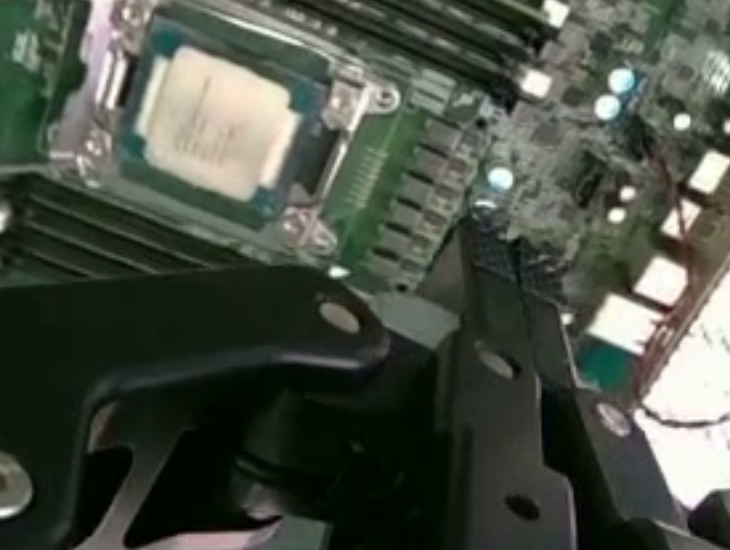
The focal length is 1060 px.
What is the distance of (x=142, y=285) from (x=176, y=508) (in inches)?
0.88

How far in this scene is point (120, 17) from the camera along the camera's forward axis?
33.5 centimetres

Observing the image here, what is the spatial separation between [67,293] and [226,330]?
0.015 meters

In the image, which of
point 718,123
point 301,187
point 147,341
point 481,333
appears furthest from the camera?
point 301,187

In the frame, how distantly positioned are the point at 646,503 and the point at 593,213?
260mm

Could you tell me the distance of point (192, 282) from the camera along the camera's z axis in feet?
0.354

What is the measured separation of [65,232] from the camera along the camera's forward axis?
37.4 cm

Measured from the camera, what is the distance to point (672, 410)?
0.320 m

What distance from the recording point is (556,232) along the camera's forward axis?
0.363 metres

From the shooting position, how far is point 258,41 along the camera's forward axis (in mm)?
340

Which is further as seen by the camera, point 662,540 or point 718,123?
point 718,123

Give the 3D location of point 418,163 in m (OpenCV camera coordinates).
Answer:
(0.018, -0.036, 0.350)

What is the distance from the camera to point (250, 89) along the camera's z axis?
13.36 inches

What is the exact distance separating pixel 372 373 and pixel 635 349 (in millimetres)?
253

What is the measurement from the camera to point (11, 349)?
86mm

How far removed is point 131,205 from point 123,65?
0.167 ft

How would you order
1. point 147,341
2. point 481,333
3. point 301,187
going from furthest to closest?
point 301,187, point 481,333, point 147,341

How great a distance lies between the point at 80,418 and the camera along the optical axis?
8.2 cm

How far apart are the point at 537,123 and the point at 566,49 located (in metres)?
0.033

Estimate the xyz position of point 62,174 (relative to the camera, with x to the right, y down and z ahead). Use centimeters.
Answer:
(-10.2, -3.4, 36.5)

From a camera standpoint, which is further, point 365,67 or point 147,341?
point 365,67

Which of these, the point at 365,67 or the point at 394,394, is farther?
the point at 365,67

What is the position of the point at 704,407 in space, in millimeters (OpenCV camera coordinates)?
(97, 38, 296)
